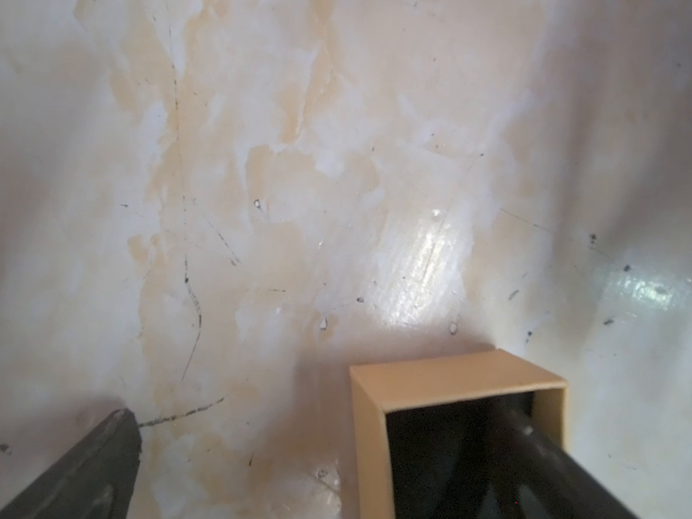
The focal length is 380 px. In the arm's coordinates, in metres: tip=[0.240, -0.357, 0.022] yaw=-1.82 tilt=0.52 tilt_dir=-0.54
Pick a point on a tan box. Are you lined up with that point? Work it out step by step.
Tan box: at (401, 385)
Where the gripper would land: (302, 408)
Error right in the image ≈ 0.023 m
Error up in the image ≈ 0.010 m
Image right, in the arm's axes = (cos(yaw), sin(yaw)) = (cos(-1.82), sin(-1.82)) = (-0.247, -0.969)
Image up, in the arm's axes = (-sin(yaw), cos(yaw)) = (0.969, -0.247)
Move = error right × image right + error up × image up = 0.023 × (-0.247, -0.969) + 0.010 × (0.969, -0.247) = (0.004, -0.025) m
Goal = tip + move = (0.240, -0.357) + (0.004, -0.025) = (0.244, -0.382) m
Distance to move = √(0.004² + (-0.025)²) = 0.025 m
Lined up (within 0.02 m)? 0.025 ≥ 0.02, so no
